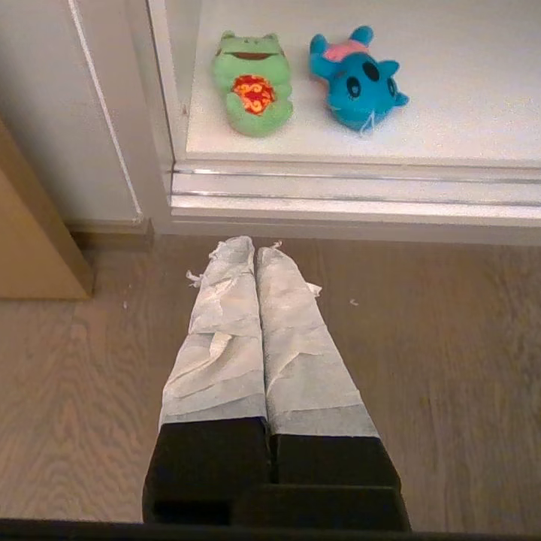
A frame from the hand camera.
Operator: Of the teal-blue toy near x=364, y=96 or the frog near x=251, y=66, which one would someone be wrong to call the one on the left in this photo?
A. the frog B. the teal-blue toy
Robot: B
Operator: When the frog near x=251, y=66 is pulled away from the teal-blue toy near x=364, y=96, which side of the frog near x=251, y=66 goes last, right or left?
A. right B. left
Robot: A
